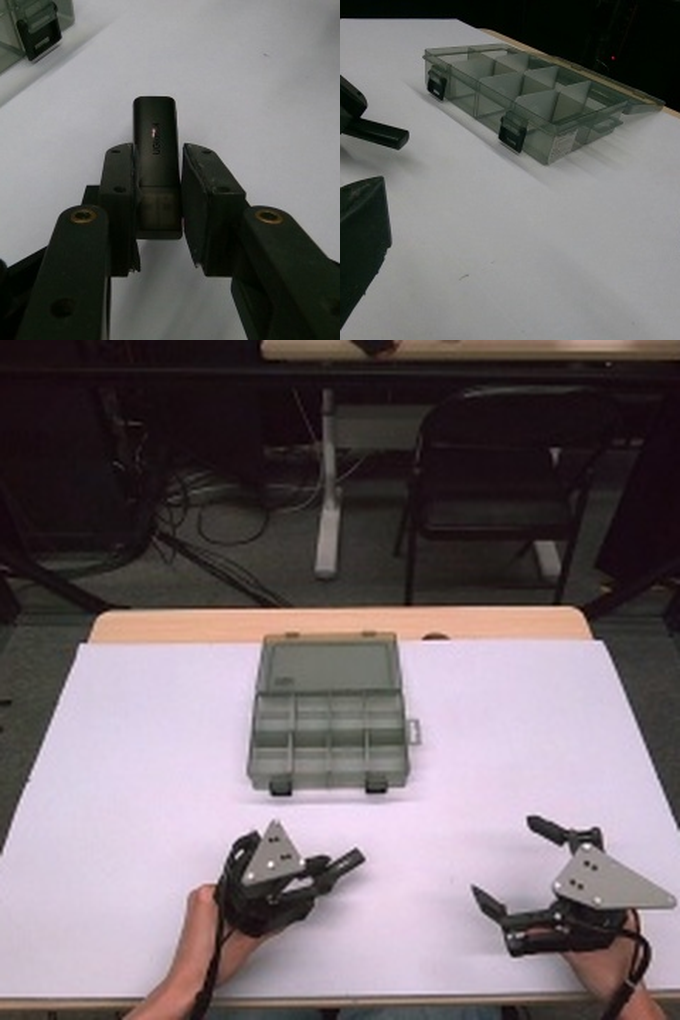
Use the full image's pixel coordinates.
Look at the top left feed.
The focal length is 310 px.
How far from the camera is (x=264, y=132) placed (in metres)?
0.17

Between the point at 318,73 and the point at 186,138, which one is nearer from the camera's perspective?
the point at 186,138

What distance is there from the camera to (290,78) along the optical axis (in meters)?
0.20

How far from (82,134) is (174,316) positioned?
0.311 feet

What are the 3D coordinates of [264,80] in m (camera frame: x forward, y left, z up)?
(0.192, -0.056, 0.054)

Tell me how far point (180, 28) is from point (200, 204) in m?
0.17

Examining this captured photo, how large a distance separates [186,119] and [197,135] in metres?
0.01

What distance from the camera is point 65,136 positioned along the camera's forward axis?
15.2 centimetres

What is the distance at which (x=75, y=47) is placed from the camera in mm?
193

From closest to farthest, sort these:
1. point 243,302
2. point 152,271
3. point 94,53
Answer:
point 243,302, point 152,271, point 94,53

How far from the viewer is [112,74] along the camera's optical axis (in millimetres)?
181

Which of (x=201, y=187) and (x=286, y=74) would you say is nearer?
(x=201, y=187)

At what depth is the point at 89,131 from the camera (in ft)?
0.51

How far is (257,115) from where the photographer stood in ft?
0.57

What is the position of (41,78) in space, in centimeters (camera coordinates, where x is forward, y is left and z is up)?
(17.3, 7.5, 5.4)

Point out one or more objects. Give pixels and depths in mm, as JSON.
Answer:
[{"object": "small black stick", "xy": [155, 152], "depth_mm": 103}]

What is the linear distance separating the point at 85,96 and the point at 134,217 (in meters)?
0.11

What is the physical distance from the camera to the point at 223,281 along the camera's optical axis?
4.75 inches
